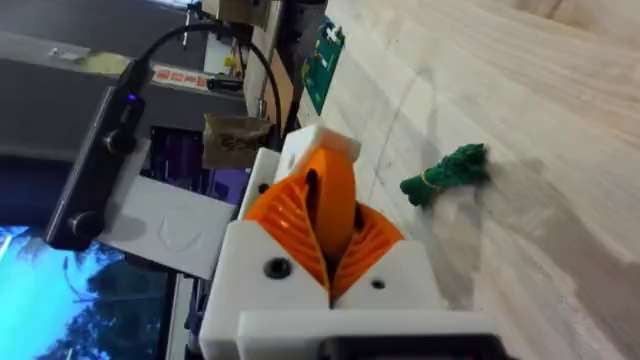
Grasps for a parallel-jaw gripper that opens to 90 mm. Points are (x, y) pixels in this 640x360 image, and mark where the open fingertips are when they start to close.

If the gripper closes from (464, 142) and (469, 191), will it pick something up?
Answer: Yes

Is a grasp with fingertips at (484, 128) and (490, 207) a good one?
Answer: No

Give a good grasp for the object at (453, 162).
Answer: [[441, 147], [445, 215]]

